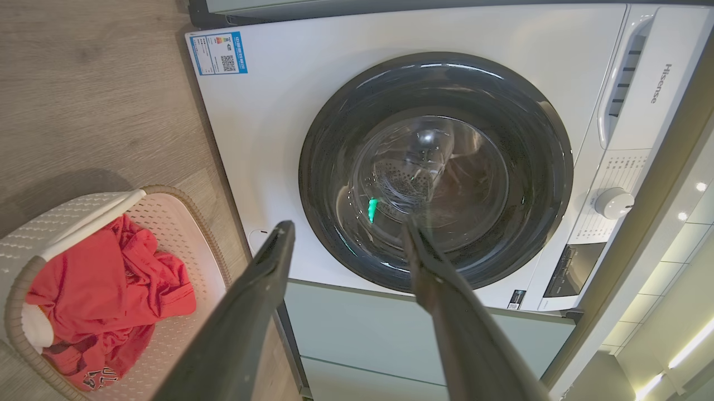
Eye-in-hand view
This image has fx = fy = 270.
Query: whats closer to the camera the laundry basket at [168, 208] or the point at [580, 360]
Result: Pretty sure it's the laundry basket at [168, 208].
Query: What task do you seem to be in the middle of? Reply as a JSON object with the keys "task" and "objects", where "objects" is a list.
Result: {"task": "doing laundry", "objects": ["washing machine", "laundry basket", "red clothing"]}
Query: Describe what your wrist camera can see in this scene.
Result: A white front-loading washing machine with a dark round door stands among pale cabinets, and the view is turned sideways. Next to it on a wood-look floor is a light-coloured basket holding red clothing. Two dark gripper fingers reach into the view from the edge of the picture.
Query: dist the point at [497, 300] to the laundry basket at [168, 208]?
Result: Looks like 678 mm.
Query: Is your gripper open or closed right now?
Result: The gripper is open.
